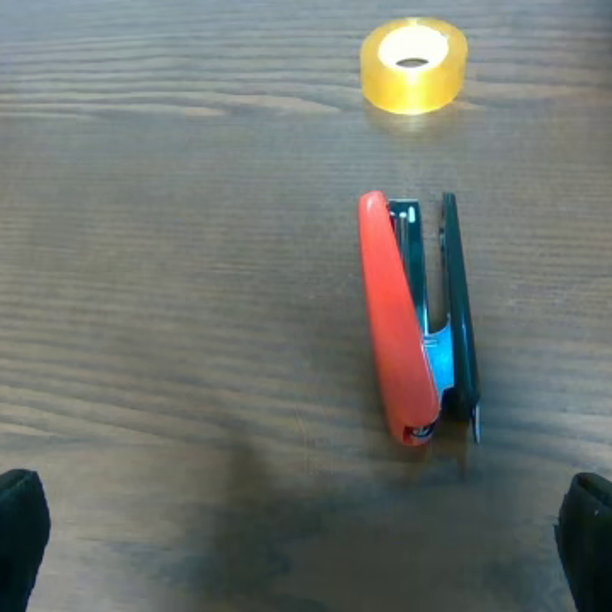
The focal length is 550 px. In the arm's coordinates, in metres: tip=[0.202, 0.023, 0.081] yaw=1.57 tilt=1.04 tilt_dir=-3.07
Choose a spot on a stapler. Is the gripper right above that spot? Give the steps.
Stapler: at (413, 320)
Going straight down, the gripper lands at: (329, 574)
Offset right in the image ≈ 0.032 m
Offset up in the image ≈ 0.075 m
Image right, in the arm's axes = (cos(yaw), sin(yaw)) = (cos(1.57), sin(1.57)) = (0.001, 1.000)
Image up, in the arm's axes = (-sin(yaw), cos(yaw)) = (-1.000, 0.001)
Move = offset right × image right + offset up × image up = 0.032 × (0.001, 1.000) + 0.075 × (-1.000, 0.001) = (-0.075, 0.032) m
New position = tip + move = (0.202, 0.023) + (-0.075, 0.032) = (0.127, 0.055) m
Length of the move = √((-0.075)² + 0.032²) = 0.082 m
Lined up (within 0.02 m)? 0.082 ≥ 0.02, so no
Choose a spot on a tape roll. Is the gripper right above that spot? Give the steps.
Tape roll: at (413, 67)
Going straight down, the gripper lands at: (329, 574)
Offset right in the image ≈ 0.049 m
Offset up in the image ≈ 0.229 m
Image right, in the arm's axes = (cos(yaw), sin(yaw)) = (cos(1.57), sin(1.57)) = (0.001, 1.000)
Image up, in the arm's axes = (-sin(yaw), cos(yaw)) = (-1.000, 0.001)
Move = offset right × image right + offset up × image up = 0.049 × (0.001, 1.000) + 0.229 × (-1.000, 0.001) = (-0.229, 0.049) m
New position = tip + move = (0.202, 0.023) + (-0.229, 0.049) = (-0.027, 0.072) m
Length of the move = √((-0.229)² + 0.049²) = 0.234 m
Lined up (within 0.02 m)? 0.234 ≥ 0.02, so no
